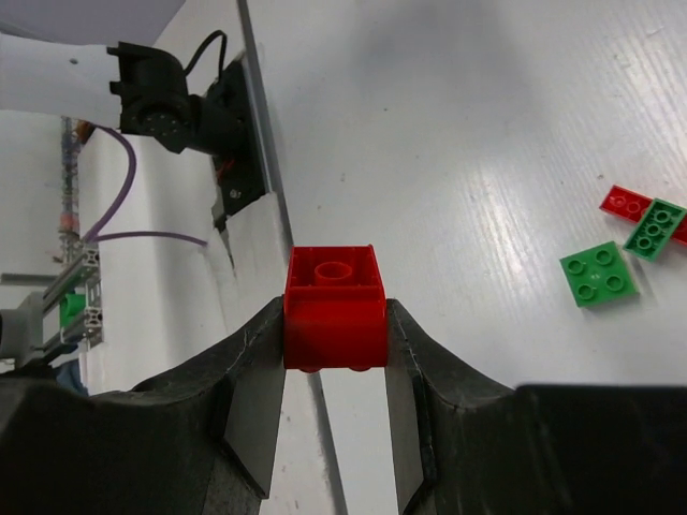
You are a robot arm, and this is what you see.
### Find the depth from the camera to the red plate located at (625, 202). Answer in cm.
24.0

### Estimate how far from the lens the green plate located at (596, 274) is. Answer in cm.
24.6

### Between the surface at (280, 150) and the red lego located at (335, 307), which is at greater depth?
surface at (280, 150)

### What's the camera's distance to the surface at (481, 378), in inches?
3.2

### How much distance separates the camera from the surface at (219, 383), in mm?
76

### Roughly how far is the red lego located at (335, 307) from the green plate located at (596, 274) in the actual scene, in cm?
18.7

